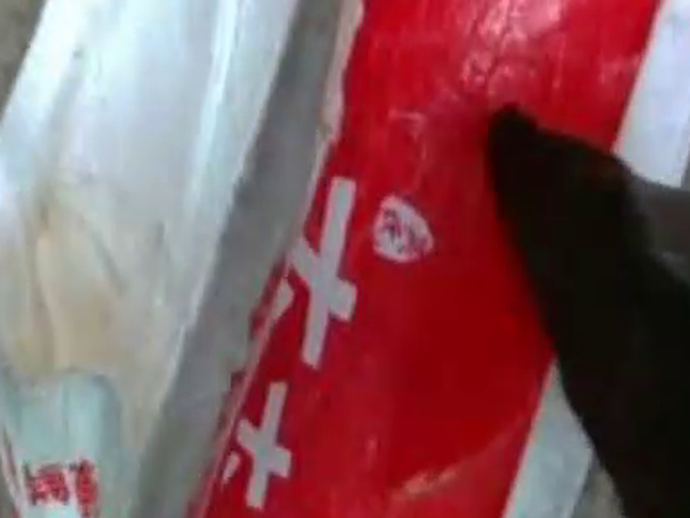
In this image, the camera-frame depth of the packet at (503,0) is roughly 4.9 inches.
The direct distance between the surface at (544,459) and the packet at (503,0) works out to 1.9 inches.
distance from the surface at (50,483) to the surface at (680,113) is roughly 3.7 inches
